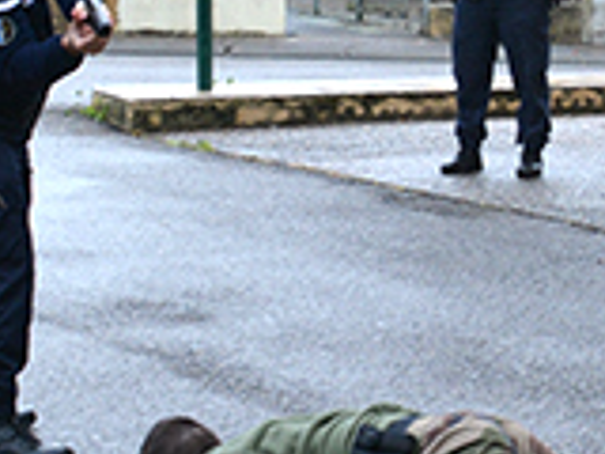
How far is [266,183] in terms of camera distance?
39.5 ft

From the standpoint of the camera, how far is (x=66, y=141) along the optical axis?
13.8 metres

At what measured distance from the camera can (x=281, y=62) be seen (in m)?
20.3

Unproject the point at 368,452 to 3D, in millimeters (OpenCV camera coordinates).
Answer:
(129, 435, 4615)

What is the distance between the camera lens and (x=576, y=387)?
7.16 meters

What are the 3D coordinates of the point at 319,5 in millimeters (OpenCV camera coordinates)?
(199, -2518, 27147)

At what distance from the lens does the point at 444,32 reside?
24.6 meters

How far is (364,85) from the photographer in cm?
1550

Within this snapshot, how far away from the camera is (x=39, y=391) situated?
723cm

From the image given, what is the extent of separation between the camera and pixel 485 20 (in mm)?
12126

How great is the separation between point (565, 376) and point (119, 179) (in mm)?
5216

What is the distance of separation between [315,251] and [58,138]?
14.7 feet

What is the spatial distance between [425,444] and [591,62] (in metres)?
16.4

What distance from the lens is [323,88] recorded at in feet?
49.7

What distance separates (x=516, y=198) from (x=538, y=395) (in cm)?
428

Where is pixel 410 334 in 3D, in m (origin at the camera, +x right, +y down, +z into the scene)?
(0.36, 0.36, 8.05)
